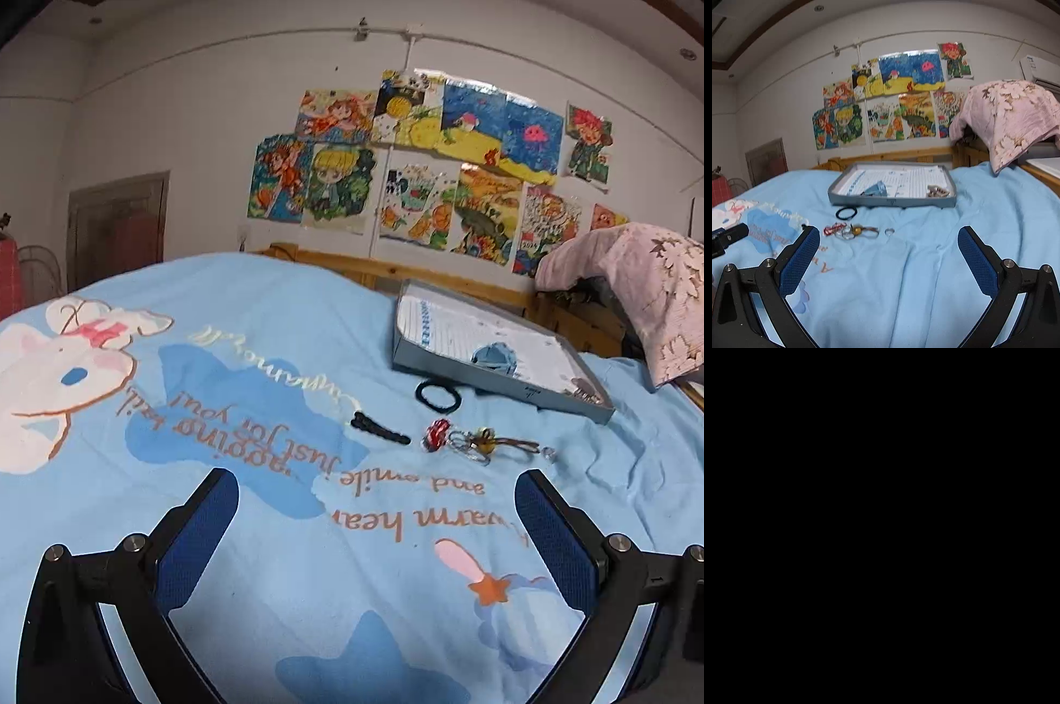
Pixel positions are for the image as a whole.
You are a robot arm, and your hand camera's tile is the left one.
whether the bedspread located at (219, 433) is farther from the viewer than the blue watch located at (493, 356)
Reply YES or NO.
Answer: NO
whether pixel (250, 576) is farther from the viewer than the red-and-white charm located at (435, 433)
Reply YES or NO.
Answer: NO
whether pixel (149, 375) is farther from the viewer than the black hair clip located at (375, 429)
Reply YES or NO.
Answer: NO
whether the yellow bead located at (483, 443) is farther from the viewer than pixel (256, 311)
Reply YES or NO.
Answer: NO
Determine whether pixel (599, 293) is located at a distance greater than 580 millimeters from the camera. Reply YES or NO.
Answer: YES
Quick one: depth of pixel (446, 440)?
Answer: 0.316 meters
